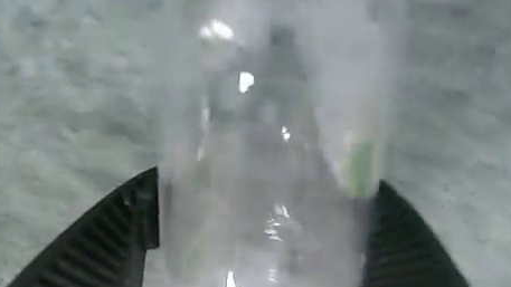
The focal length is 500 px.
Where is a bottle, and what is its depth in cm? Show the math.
Location: (276, 102)
Edges: (164, 93), (388, 124)
Apparent span = √((388 − 164)² + (124 − 93)²) = 226 px
Real span ≈ 5.3 cm
Depth = focal length × real span / apparent span = 500 × 5.3 / 226 = 11.7 cm
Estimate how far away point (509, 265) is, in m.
0.14
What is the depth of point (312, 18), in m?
0.11
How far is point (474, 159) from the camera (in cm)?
12.1
